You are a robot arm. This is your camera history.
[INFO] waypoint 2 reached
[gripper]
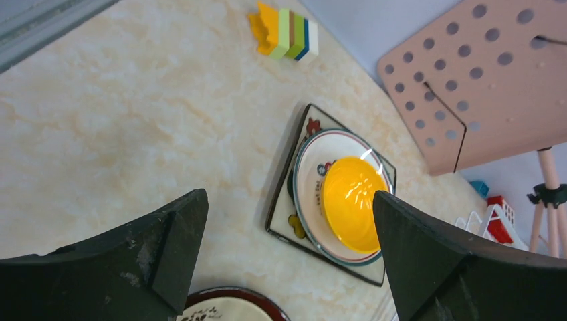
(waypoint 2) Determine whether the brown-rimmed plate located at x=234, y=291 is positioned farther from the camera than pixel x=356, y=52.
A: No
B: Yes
A

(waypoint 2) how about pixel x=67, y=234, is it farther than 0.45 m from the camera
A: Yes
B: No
B

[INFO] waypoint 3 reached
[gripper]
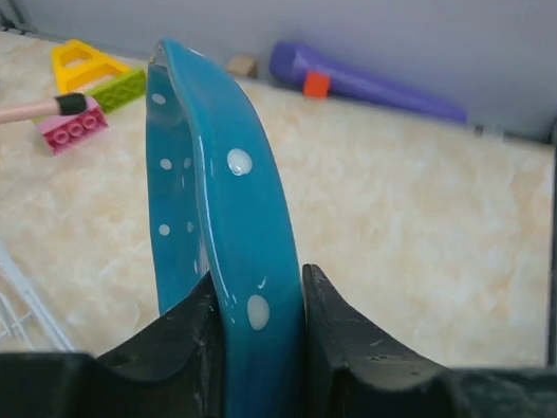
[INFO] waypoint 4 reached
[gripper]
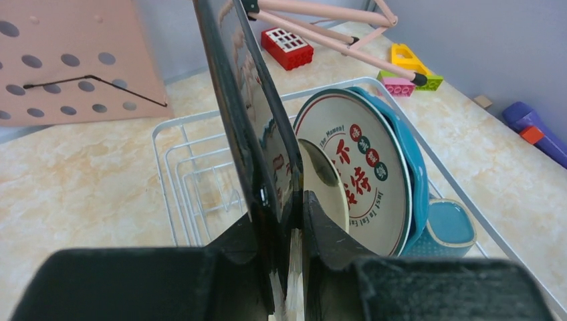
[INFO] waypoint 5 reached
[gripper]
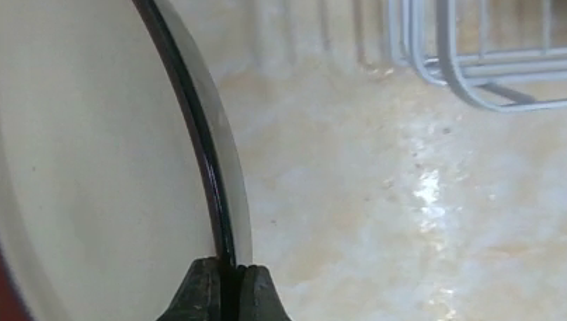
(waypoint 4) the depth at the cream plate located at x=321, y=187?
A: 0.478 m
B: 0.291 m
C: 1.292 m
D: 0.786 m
B

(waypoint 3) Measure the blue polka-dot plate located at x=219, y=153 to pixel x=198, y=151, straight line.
0.005 m

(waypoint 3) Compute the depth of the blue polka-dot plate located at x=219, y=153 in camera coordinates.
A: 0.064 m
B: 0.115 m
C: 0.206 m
B

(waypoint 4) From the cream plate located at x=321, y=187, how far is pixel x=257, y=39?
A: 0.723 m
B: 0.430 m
B

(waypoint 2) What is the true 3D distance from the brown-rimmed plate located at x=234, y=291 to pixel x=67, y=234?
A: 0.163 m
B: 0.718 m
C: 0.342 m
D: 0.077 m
A

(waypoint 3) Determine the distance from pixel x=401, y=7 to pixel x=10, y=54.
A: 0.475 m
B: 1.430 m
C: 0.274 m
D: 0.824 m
A

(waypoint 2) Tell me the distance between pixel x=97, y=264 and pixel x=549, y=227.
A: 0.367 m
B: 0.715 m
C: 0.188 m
B

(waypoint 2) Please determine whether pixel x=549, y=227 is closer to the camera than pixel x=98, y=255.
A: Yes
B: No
B

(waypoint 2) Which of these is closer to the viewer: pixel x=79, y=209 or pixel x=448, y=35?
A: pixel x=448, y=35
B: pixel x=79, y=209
B

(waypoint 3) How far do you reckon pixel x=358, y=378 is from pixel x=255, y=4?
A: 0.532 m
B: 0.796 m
A

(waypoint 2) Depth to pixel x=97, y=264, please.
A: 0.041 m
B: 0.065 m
B

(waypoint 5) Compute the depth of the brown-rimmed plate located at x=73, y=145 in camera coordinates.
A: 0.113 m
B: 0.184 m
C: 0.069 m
B

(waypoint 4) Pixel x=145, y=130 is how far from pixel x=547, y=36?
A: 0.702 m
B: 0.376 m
A

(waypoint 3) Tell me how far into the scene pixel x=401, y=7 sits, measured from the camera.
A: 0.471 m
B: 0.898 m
A

